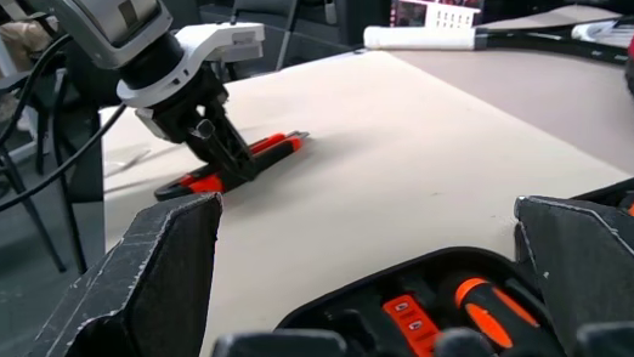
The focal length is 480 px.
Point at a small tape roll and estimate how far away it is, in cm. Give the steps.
Position in the image: (380, 38)
Edge pixels: (364, 37), (474, 39)
Span in the image = √((474 - 364)² + (39 - 37)²) = 110 px
Physical span ≈ 15.4 cm
Depth = focal length · physical span / span in the image = 480 · 15.4 / 110 = 67.2 cm
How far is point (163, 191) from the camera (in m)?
0.379
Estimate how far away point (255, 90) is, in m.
0.609
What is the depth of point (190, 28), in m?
0.356
